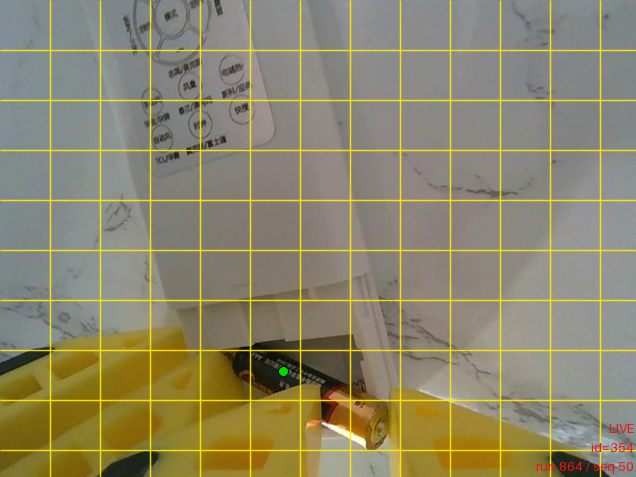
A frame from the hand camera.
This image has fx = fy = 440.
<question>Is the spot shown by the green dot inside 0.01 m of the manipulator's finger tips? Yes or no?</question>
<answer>no</answer>
